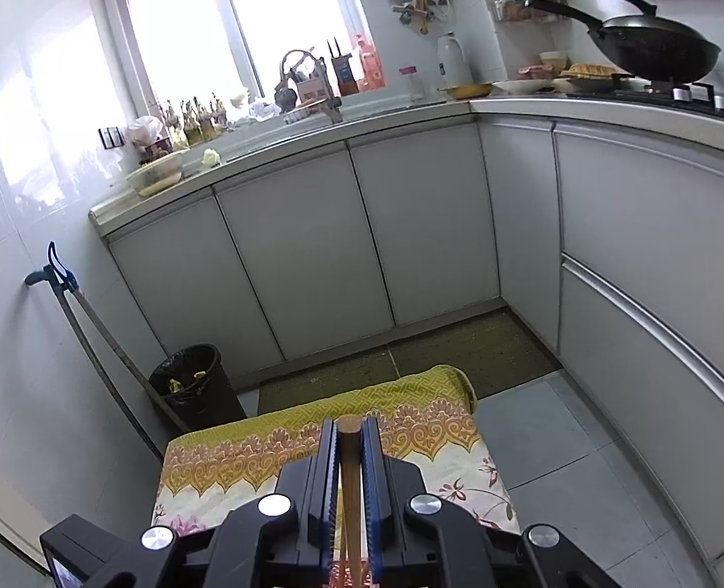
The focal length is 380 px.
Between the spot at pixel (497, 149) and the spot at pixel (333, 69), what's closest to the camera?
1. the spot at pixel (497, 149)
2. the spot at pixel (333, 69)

1

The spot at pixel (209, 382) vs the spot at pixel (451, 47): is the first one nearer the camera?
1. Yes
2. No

1

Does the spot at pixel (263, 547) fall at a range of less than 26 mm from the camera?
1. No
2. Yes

1

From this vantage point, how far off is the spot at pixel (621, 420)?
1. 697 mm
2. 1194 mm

1

